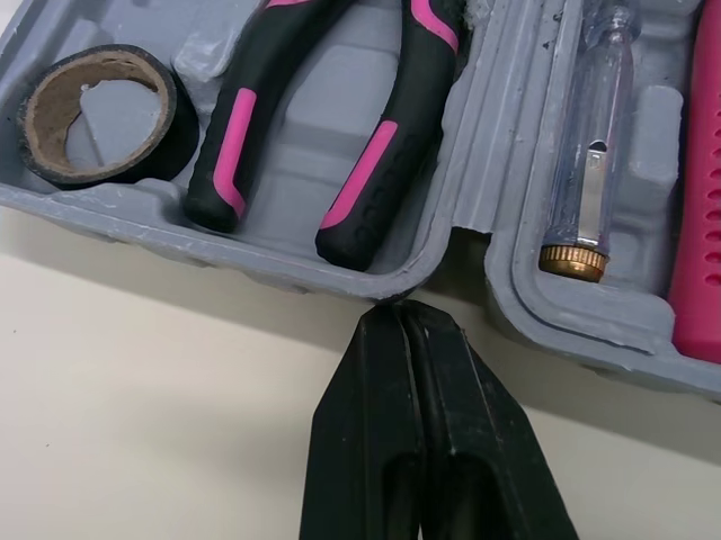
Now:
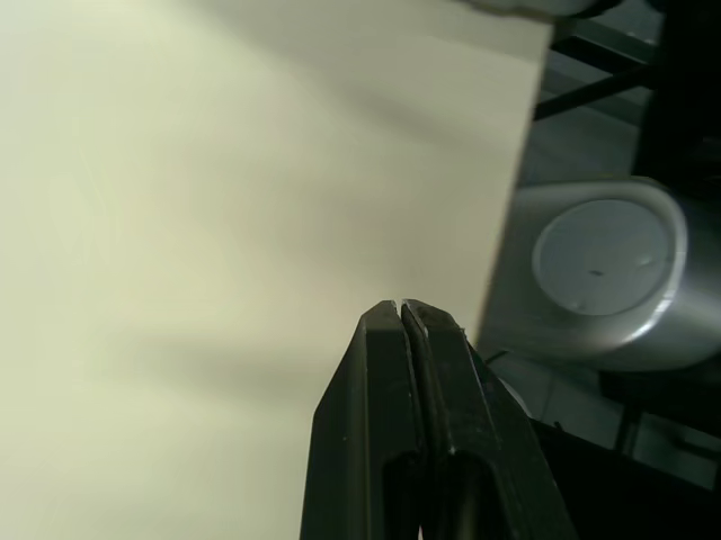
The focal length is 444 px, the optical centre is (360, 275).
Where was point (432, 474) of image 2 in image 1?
on the gripper
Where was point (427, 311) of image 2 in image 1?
on the gripper
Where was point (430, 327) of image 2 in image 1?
on the gripper
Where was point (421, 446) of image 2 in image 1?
on the gripper
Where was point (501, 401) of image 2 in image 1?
on the gripper
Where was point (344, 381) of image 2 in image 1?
on the gripper
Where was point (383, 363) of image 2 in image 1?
on the gripper
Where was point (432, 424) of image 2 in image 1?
on the gripper
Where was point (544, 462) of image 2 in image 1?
on the gripper
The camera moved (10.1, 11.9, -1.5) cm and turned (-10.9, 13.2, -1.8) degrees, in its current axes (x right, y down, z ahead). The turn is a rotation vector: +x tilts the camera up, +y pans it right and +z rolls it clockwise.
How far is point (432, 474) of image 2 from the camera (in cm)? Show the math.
Match in image 1: it moves with the camera, so can't triangulate
Estimated depth ~ 6.0 cm
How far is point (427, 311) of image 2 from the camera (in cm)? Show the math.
Match in image 1: it moves with the camera, so can't triangulate
Estimated depth ~ 8.2 cm
